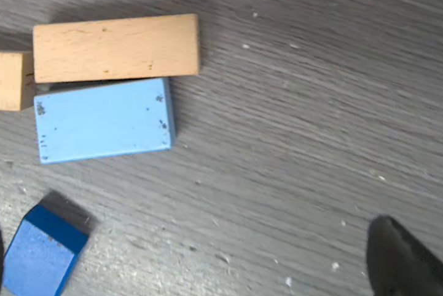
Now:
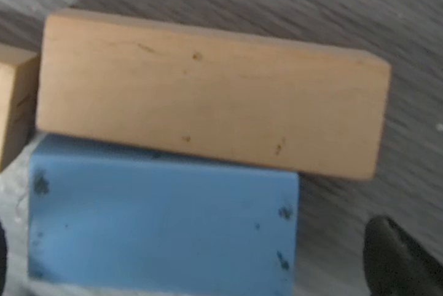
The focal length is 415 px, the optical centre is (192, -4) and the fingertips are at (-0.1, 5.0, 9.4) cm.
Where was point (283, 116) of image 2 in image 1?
[149, 50]
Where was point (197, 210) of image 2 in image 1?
[116, 106]
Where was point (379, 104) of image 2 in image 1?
[193, 34]
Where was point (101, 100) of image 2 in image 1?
[63, 61]
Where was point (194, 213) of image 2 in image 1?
[115, 108]
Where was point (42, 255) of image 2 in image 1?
[46, 147]
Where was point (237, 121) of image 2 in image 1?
[129, 58]
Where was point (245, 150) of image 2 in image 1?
[135, 71]
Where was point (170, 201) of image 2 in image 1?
[103, 104]
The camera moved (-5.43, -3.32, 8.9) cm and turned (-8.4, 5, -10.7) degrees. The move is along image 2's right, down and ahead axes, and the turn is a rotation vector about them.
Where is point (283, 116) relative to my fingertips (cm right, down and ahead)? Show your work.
Match in image 1: (149, 50)
Lens distortion: small
With the camera's turn undone = (149, 50) rotated by (8.4, -5, 10.7) degrees = (109, -23)
Parallax in x = 109 - 283 = -174 px
Pixels from centre = 109 - 192 = -83 px
Depth = (focal length · move right - pixels from centre · move ahead) / parallax = (415 · (-5.43) - (-83) · 8.9) / (-174) = (-2253.45 - (-738.7)) / (-174) = -1514.75 / (-174) = 8.7 cm
Right of the camera ≈ 1.9 cm
Down from the camera ≈ 2.3 cm
From the fingertips = (right, down, depth) - fingertips = (1.9, 2.3, 8.7) - (-0.1, 5.0, 9.4) = (2.0, -2.7, -0.7) cm
Would the fingertips close on that exact spot? no
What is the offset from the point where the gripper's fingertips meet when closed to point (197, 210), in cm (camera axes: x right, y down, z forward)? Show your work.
Match in image 1: (116, 106)
Lens distortion: small
With the camera's turn undone = (116, 106) rotated by (8.4, -5, 10.7) degrees = (67, 26)
Parallax in y = 26 - 210 = -184 px
Pixels from centre = 26 - (-4) = 30 px
Depth = (focal length · move down - pixels from centre · move ahead) / parallax = (415 · (-3.32) - 30 · 8.9) / (-184) = (-1377.8 - 267) / (-184) = -1644.8 / (-184) = 8.9 cm
Right of the camera ≈ 0.1 cm
Down from the camera ≈ 4.3 cm
From the fingertips = (right, down, depth) - fingertips = (0.1, 4.3, 8.9) - (-0.1, 5.0, 9.4) = (0.2, -0.7, -0.5) cm
Would the fingertips close on that exact spot? yes
